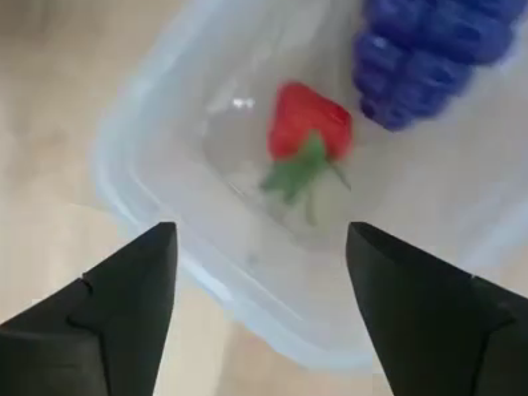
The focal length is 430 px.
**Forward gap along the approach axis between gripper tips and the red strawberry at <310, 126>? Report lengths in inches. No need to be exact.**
2 in

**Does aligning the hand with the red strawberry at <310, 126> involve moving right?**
yes

